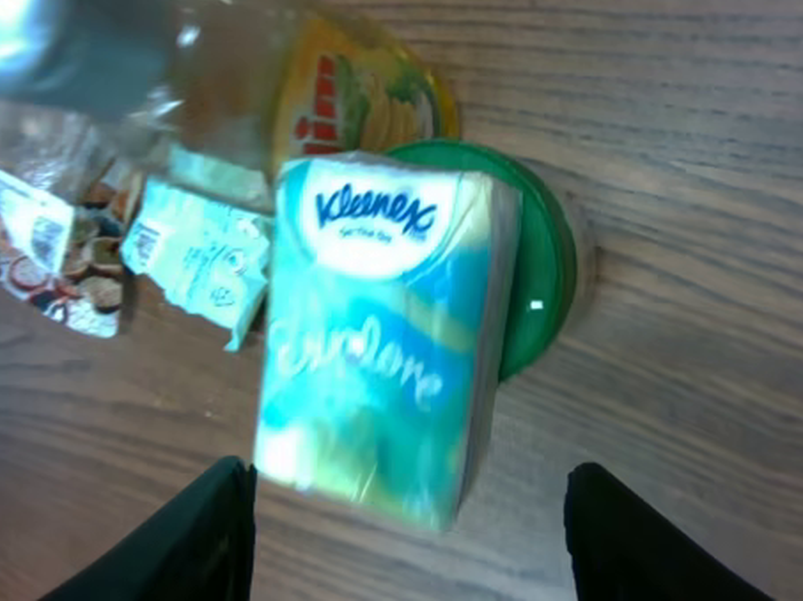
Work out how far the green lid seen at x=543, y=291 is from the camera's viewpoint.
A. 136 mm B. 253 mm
A. 136 mm
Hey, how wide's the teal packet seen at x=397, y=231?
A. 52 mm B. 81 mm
A. 52 mm
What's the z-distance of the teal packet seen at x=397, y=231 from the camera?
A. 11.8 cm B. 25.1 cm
A. 11.8 cm
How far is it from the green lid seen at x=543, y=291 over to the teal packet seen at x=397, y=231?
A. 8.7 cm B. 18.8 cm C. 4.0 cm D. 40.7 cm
C. 4.0 cm
